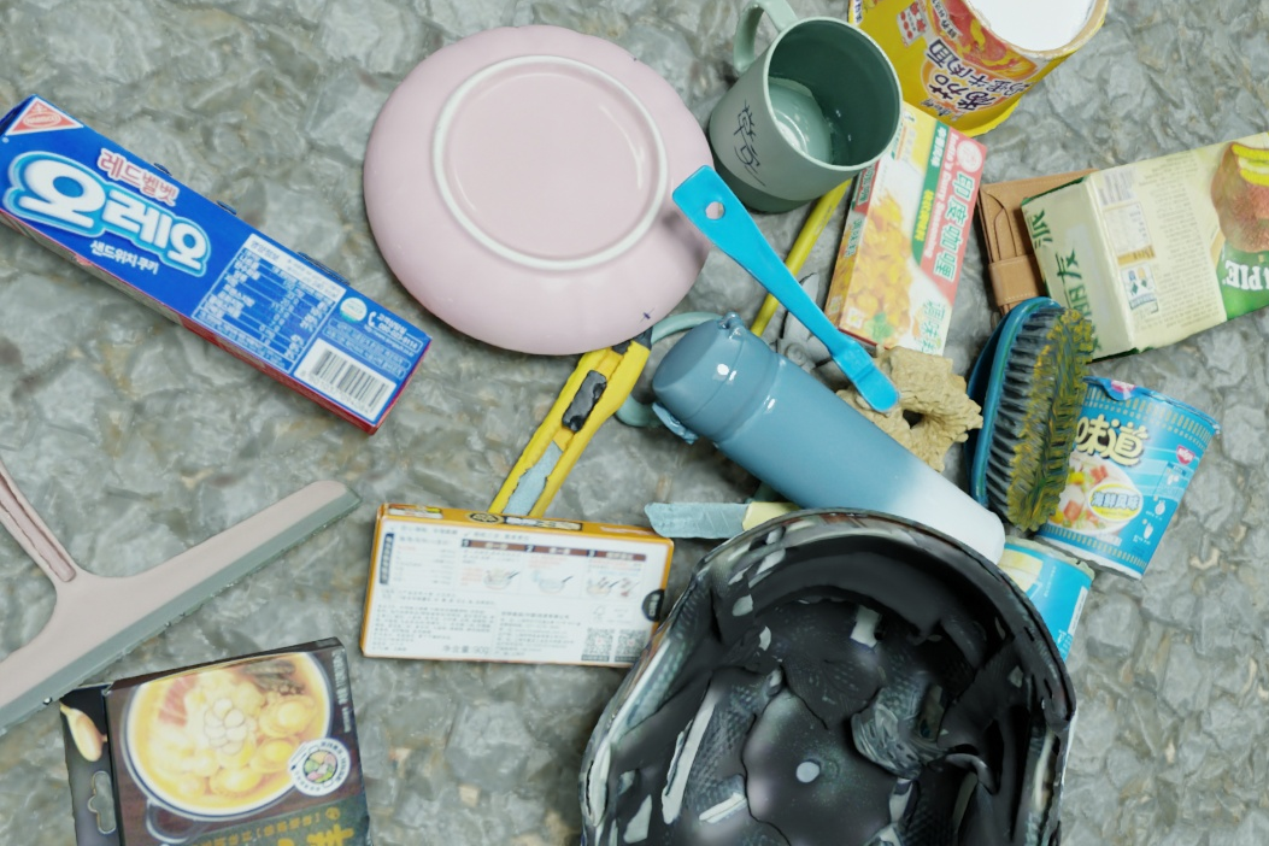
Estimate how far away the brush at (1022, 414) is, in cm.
68.8
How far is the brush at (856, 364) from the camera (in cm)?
61.8
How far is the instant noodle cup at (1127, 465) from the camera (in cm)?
70.9
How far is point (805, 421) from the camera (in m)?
0.579
